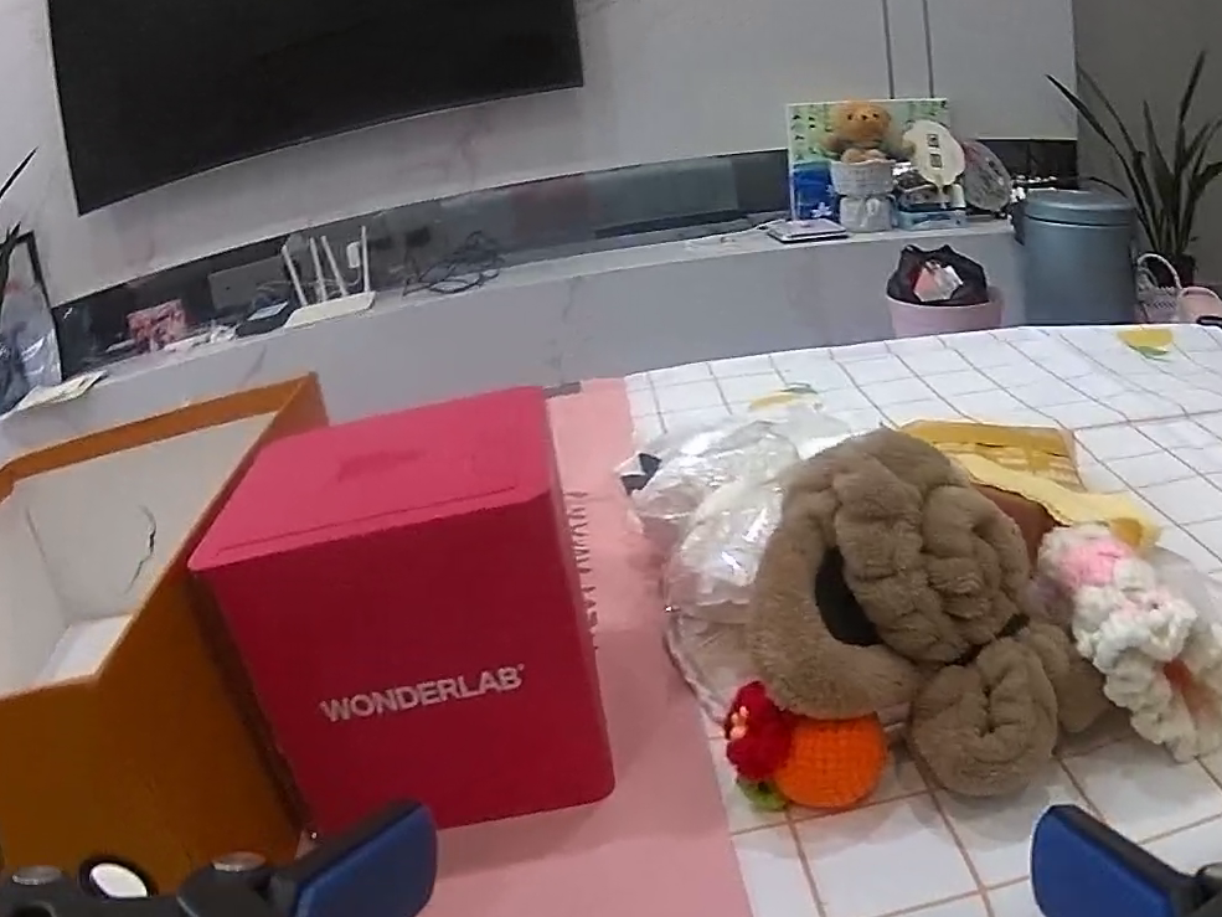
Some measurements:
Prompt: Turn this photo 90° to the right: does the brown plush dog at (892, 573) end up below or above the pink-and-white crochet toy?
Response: above

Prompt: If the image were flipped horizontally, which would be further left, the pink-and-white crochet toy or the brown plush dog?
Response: the pink-and-white crochet toy

